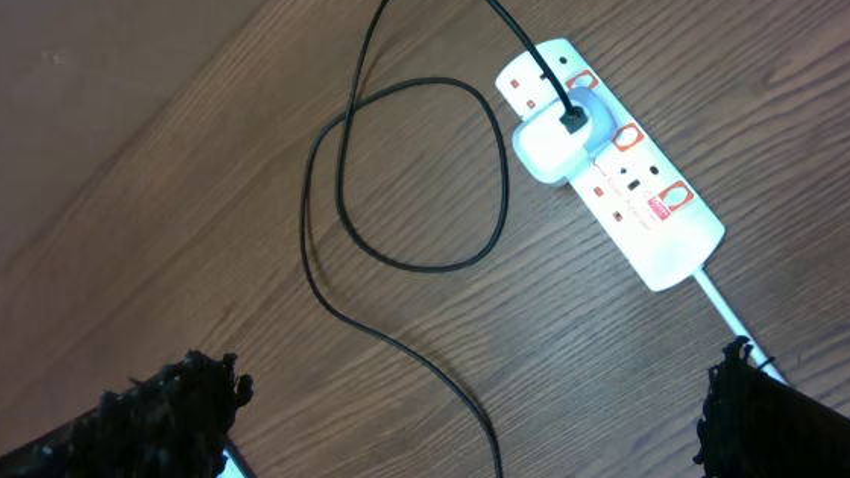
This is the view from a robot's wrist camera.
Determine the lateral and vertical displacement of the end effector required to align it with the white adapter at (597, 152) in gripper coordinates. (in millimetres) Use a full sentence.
It's 85 millimetres to the right and 41 millimetres down in the gripper's frame.
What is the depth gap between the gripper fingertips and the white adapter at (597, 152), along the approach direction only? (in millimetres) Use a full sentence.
The along-axis distance from the fingertips to the white adapter at (597, 152) works out to 259 millimetres.
